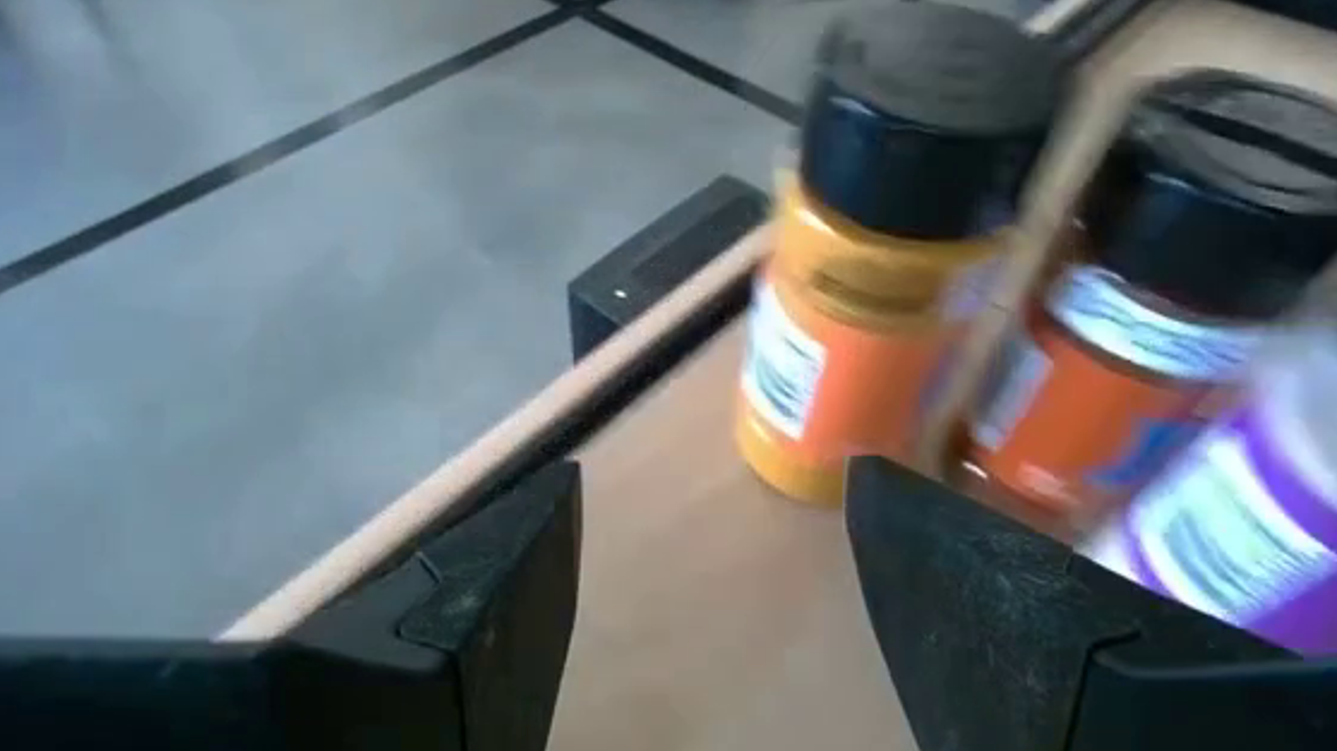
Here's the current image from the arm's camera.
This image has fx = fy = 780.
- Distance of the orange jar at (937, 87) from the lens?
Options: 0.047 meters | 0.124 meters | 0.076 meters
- 0.124 meters
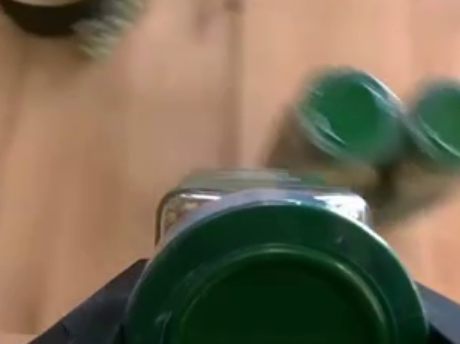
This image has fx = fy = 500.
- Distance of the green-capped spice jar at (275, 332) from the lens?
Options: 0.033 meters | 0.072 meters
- 0.072 meters
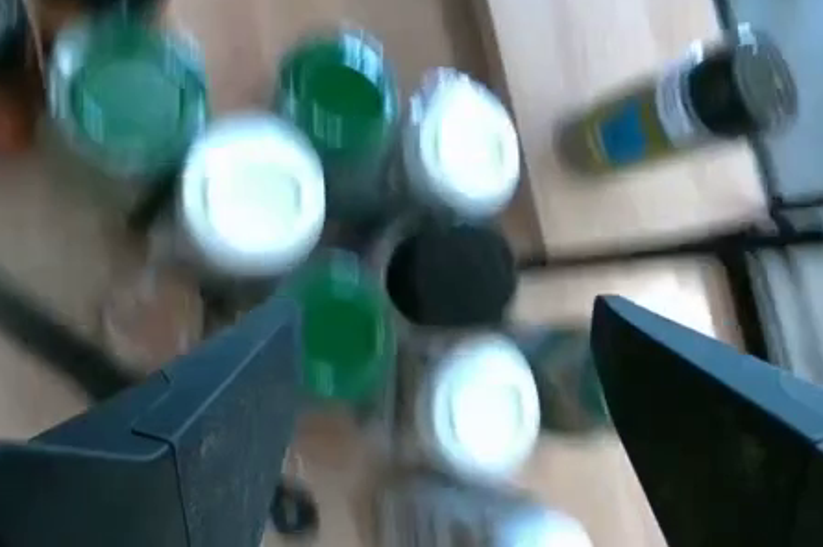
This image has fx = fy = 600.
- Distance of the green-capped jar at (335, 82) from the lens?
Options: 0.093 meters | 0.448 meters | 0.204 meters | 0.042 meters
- 0.204 meters
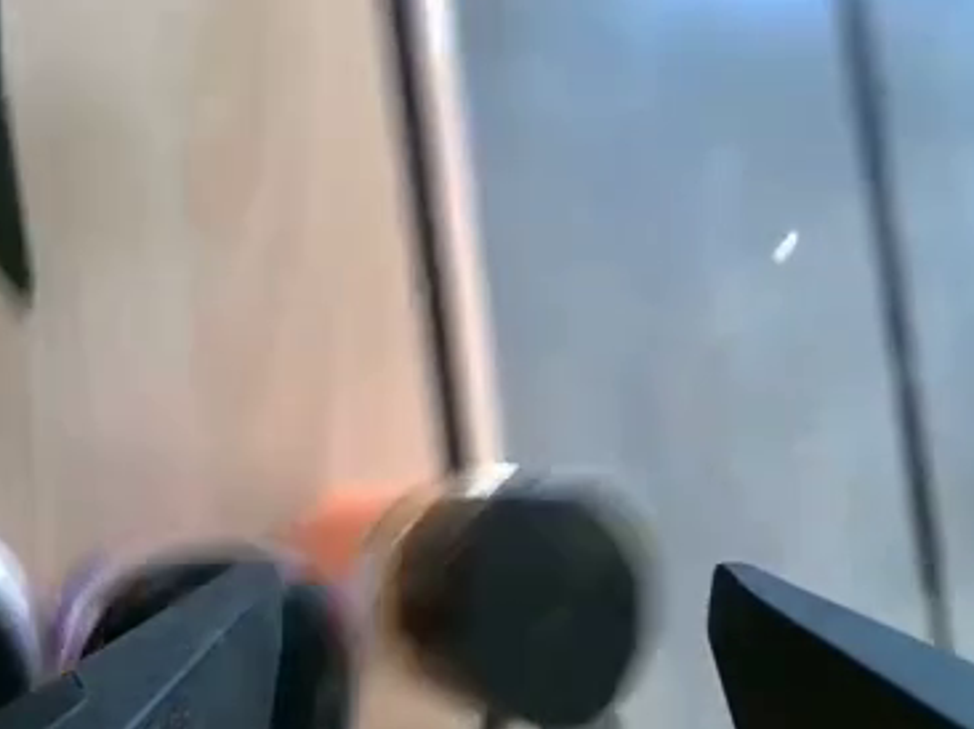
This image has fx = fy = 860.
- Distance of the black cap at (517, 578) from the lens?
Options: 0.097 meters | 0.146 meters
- 0.146 meters
